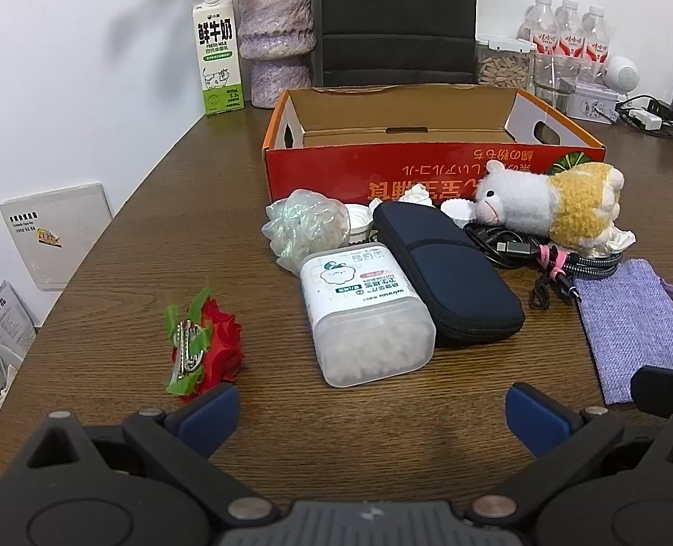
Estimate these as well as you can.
camera distance difference the flower vase at pixel (277, 50) vs the crumpled plastic bag at pixel (305, 228):
319 mm
closer: the empty red cardboard box at pixel (433, 172) or the plush sheep at pixel (551, 203):
the plush sheep
the plush sheep at pixel (551, 203) / the dark blue zip case at pixel (445, 273) distance:
115 mm
deeper of the purple cloth pouch at pixel (638, 329) and the milk carton at pixel (218, 58):
the milk carton
